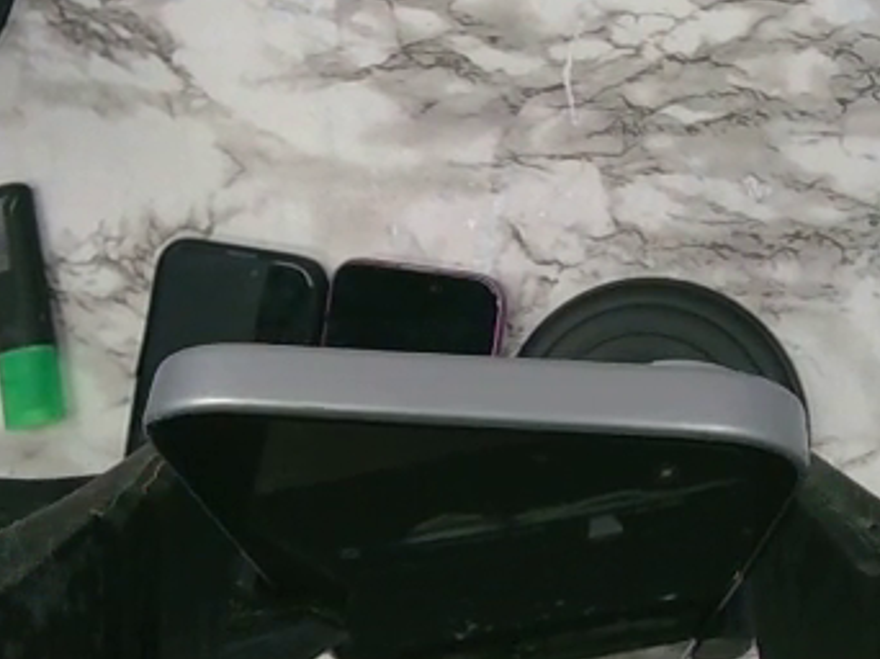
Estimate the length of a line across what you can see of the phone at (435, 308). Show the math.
True size ≈ 7.0 cm
Opposite edges: (329, 302), (504, 313)
Apparent size = √((504 − 329)² + (313 − 302)²) = 175 px
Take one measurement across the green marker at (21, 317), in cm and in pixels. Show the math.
True size ≈ 10.3 cm
Opposite edges: (3, 187), (36, 424)
Apparent size = √((36 − 3)² + (424 − 187)²) = 239 px
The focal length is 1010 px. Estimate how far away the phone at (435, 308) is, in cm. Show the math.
Distance from the camera = focal length × true size / apparent size = 1010 × 7.0 / 175 = 40.4 cm
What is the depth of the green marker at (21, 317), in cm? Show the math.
Distance from the camera = focal length × true size / apparent size = 1010 × 10.3 / 239 = 43.5 cm
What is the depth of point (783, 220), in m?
0.36
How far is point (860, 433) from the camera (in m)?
0.35
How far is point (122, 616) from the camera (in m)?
0.10
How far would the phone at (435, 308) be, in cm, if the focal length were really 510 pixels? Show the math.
Distance from the camera = focal length × true size / apparent size = 510 × 7.0 / 175 = 20.4 cm
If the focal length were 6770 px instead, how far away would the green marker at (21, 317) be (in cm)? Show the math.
Distance from the camera = focal length × true size / apparent size = 6770 × 10.3 / 239 = 291.8 cm
